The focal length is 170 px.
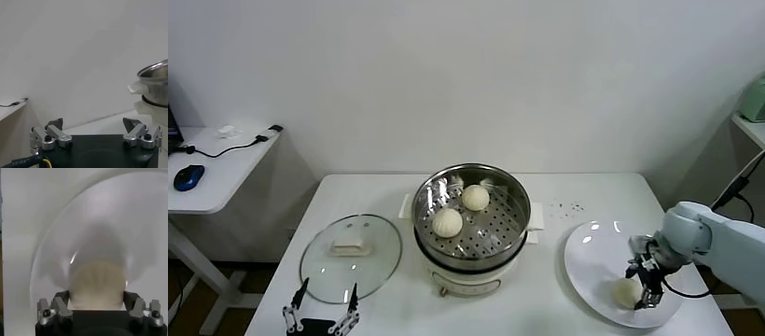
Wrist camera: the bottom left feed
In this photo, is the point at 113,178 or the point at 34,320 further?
the point at 34,320

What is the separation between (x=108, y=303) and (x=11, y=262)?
15.4 cm

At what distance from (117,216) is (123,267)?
0.247 ft

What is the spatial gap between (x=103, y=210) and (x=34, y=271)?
129 millimetres

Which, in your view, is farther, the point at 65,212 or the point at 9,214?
the point at 9,214

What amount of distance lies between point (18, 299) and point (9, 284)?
0.026m

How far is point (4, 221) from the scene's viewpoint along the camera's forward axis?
0.827ft

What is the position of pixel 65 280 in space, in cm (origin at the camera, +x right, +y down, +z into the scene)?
(-2.8, 4.1, 24.5)

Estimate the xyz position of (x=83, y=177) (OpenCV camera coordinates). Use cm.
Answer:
(0.0, -11.0, 25.0)

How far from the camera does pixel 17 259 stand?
9.87 inches

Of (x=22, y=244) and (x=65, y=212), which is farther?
(x=22, y=244)

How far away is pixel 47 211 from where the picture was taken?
0.822 feet

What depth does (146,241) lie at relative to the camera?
245mm

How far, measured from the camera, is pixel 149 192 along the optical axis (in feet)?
0.767

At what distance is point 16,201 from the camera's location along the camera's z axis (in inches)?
9.92

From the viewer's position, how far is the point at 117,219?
0.242 meters

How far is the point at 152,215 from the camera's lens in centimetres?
24.1

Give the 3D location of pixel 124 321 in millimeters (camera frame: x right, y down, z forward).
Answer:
(37, 63, 148)

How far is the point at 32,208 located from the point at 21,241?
0.051m

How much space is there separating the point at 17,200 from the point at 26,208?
1.9cm

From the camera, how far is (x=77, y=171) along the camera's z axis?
0.250m
